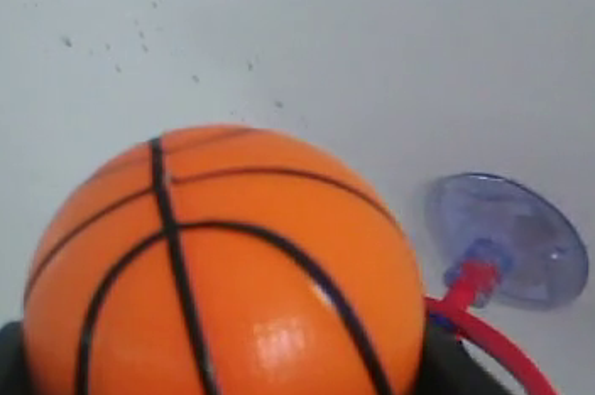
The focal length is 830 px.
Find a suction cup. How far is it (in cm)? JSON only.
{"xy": [491, 221], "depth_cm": 20.0}
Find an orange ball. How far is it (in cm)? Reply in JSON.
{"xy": [223, 314], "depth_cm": 9.2}
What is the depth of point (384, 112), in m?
0.207
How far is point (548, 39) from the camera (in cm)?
16.6
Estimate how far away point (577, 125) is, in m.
0.174
